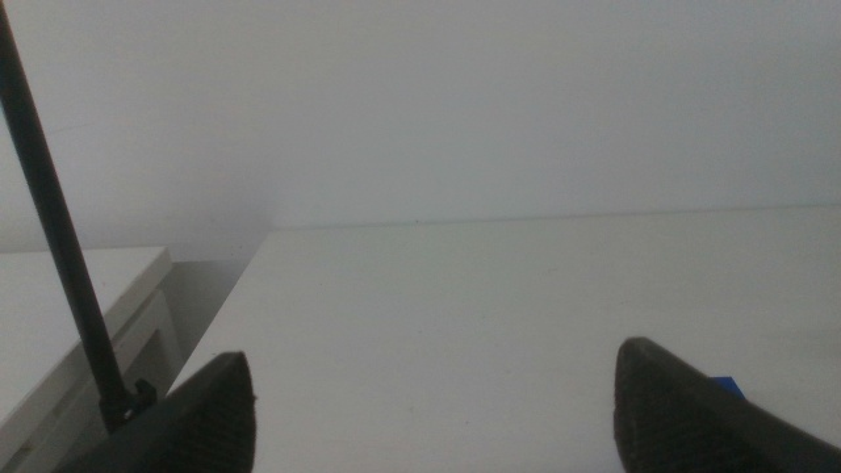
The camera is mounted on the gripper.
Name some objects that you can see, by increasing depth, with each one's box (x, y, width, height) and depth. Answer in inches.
1. black pole: [0, 0, 133, 431]; 15.5 in
2. white cabinet: [0, 247, 183, 226]; 18.1 in

